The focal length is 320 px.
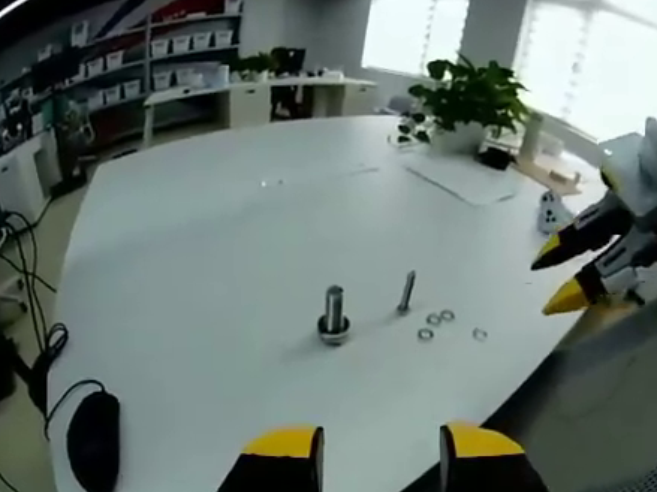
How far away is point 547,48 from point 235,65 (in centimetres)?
310.2

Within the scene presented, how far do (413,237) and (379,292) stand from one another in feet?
0.516

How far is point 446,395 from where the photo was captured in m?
0.279

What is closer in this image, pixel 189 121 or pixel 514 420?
pixel 514 420

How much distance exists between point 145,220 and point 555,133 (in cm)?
280.0

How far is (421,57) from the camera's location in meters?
3.079

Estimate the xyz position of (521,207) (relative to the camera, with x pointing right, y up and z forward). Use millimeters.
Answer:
(471, 111, 679)

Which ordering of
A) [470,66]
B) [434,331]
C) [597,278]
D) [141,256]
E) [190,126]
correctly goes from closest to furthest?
1. [597,278]
2. [434,331]
3. [141,256]
4. [470,66]
5. [190,126]

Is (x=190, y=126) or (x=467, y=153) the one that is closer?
(x=467, y=153)

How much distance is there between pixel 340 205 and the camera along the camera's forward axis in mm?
601

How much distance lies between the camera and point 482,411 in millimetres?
259

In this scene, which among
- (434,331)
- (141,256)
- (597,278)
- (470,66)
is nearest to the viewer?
(597,278)

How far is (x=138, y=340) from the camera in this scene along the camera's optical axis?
1.063 feet

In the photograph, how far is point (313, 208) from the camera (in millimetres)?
586

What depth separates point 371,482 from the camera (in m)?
0.209

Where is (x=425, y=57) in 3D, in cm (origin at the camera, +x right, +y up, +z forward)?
(99.1, 218.5, 302.7)

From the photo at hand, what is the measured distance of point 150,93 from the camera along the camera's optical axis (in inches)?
163.73

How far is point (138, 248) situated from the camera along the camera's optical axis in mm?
476

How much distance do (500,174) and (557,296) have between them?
0.768 meters

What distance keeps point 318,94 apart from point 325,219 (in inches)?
130.65

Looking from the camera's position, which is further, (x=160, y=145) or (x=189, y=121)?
(x=189, y=121)

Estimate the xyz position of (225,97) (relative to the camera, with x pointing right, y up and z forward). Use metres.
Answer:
(-1.083, 1.511, 2.858)

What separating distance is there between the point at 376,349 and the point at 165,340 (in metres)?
0.248
